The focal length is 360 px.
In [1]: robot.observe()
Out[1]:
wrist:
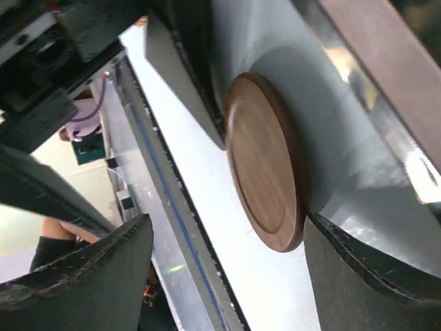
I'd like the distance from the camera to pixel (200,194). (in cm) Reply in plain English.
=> 33.1 cm from the camera.
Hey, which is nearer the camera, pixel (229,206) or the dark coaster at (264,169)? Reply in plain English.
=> The dark coaster at (264,169) is nearer.
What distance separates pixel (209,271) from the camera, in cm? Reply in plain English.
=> Approximately 37.5 cm.
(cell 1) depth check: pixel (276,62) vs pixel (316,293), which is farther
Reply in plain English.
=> Pixel (276,62) is further.
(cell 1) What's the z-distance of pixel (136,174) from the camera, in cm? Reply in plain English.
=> Its depth is about 65.6 cm.
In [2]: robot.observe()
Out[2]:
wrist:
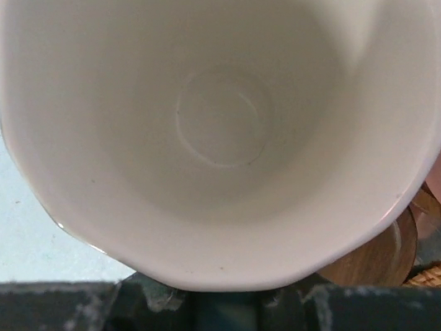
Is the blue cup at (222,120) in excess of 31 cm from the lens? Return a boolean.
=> false
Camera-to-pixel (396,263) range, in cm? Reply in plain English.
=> Roughly 20.5 cm from the viewpoint.
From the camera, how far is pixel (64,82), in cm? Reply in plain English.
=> Close to 8.3 cm.
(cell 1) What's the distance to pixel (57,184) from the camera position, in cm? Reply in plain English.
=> It's 18.2 cm away.
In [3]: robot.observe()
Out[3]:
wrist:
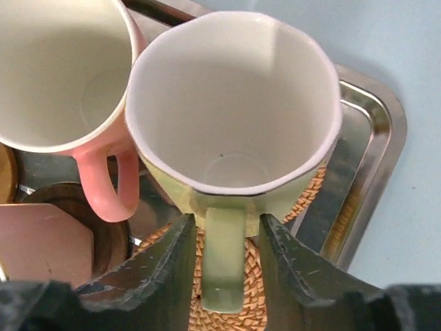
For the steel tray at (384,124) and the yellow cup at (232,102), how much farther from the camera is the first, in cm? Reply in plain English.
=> My estimate is 7.7 cm.
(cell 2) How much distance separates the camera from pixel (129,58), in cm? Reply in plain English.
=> 10.3 cm.
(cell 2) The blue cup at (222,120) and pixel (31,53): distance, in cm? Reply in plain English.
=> approx 7.2 cm
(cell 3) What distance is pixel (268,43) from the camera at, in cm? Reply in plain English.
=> That's 14.0 cm.
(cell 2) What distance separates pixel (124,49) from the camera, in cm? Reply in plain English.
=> I'd say 10.1 cm.
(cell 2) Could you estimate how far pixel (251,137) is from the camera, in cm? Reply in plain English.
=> It's about 13.3 cm away.
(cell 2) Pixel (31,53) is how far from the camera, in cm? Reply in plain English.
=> About 7.4 cm from the camera.
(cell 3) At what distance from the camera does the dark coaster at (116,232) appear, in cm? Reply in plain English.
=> Depth: 25.3 cm.
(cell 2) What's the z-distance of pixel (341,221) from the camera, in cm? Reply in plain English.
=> It's about 7.1 cm away.
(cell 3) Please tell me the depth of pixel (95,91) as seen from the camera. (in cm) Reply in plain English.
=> That's 24.8 cm.
